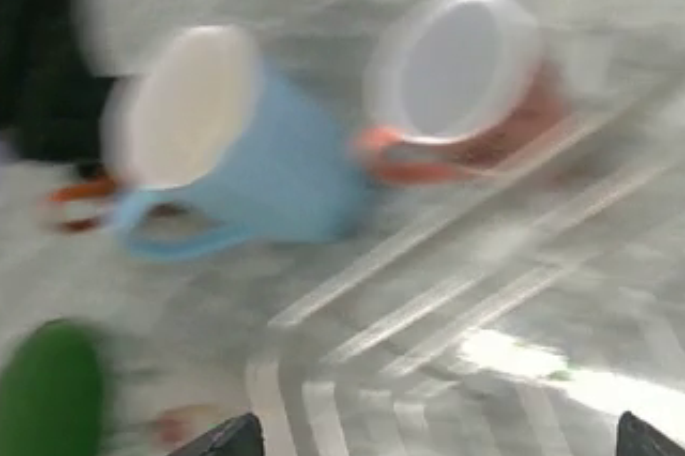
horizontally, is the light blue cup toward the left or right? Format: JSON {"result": "left"}
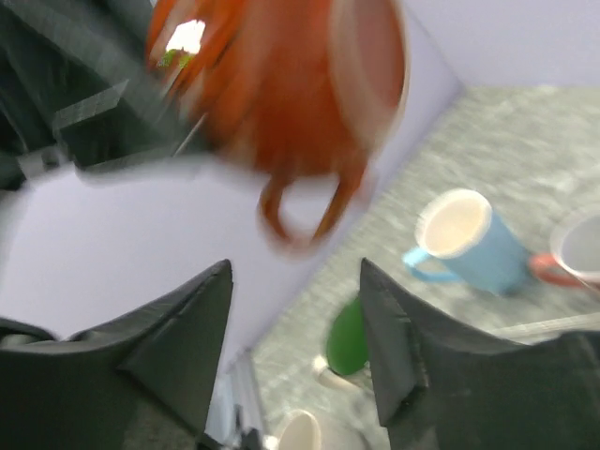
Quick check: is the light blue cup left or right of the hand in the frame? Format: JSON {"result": "right"}
